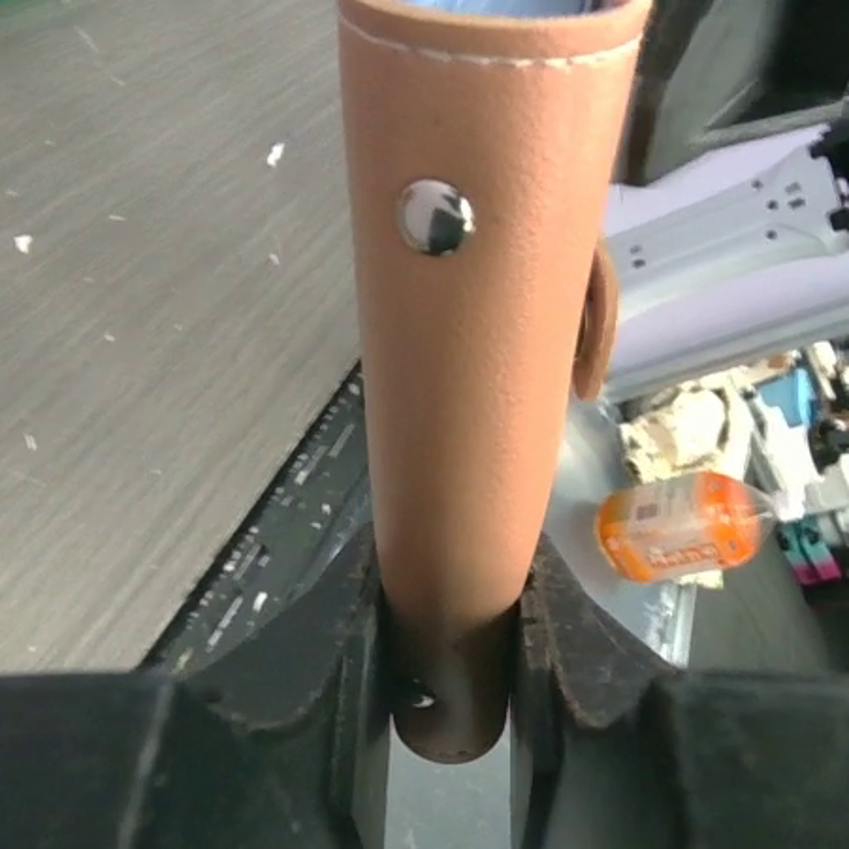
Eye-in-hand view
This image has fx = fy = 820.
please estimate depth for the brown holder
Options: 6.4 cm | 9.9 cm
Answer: 6.4 cm
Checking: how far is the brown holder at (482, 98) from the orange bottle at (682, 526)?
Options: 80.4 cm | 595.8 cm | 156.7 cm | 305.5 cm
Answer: 80.4 cm
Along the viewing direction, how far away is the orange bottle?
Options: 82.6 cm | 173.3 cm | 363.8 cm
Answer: 82.6 cm
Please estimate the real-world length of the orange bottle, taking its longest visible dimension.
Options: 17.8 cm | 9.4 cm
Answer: 17.8 cm
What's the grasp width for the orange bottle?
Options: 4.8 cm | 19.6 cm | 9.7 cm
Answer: 9.7 cm
